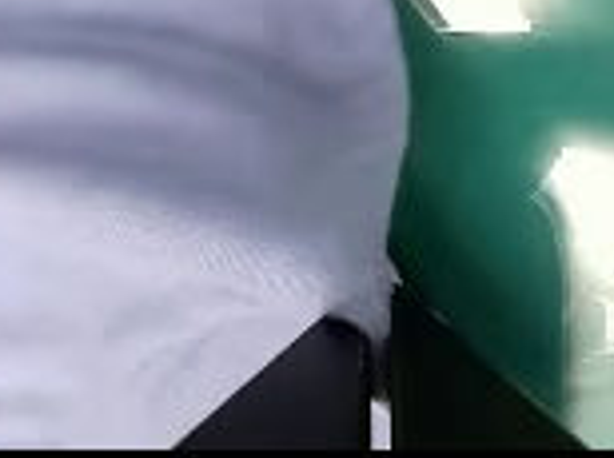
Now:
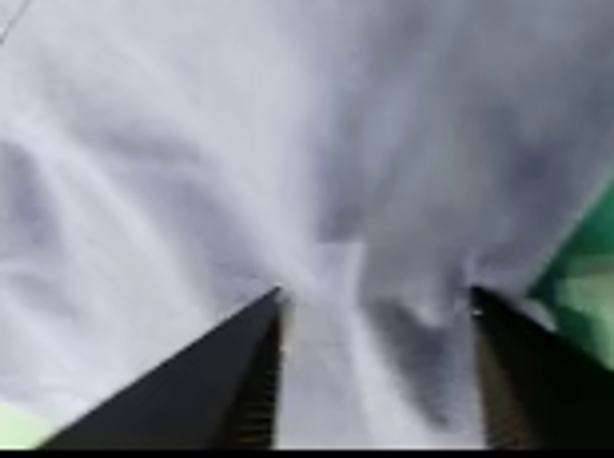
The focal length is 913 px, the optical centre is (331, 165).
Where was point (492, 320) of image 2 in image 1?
on the gripper
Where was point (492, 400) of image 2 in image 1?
on the gripper
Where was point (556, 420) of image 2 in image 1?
on the gripper
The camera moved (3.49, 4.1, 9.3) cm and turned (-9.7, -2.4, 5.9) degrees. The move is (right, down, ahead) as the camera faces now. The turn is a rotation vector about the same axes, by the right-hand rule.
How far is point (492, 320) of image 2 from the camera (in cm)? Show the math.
Match in image 1: it moves with the camera, so can't triangulate
Depth ≈ 15.3 cm
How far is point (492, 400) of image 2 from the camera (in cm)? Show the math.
Match in image 1: it moves with the camera, so can't triangulate
Depth ≈ 15.5 cm
